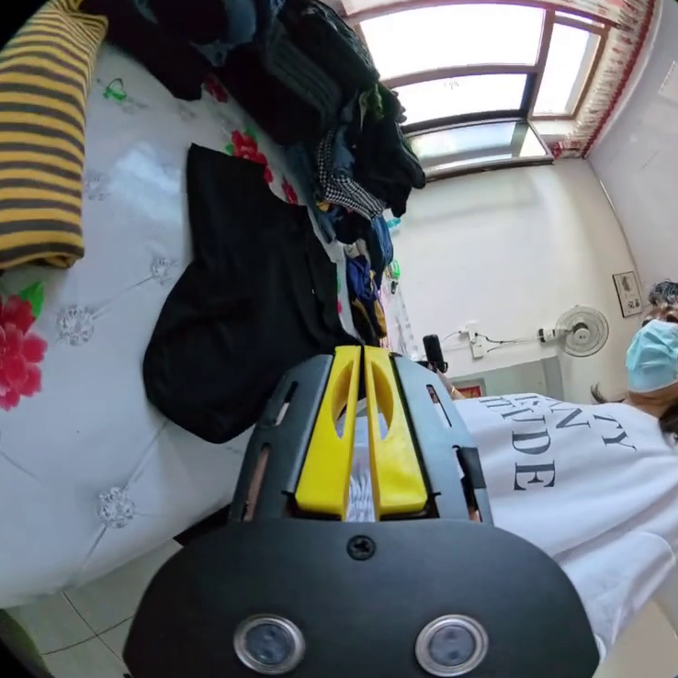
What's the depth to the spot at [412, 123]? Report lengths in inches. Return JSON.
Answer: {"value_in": 69.9}
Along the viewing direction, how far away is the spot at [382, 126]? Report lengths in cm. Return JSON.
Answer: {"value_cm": 51.8}
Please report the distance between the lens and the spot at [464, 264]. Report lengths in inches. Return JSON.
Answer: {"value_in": 84.1}
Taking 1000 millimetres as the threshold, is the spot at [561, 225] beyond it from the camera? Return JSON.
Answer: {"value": true}
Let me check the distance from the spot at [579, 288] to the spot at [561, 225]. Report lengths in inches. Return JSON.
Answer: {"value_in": 24.0}
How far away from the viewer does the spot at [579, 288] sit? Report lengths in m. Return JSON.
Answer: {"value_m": 1.630}
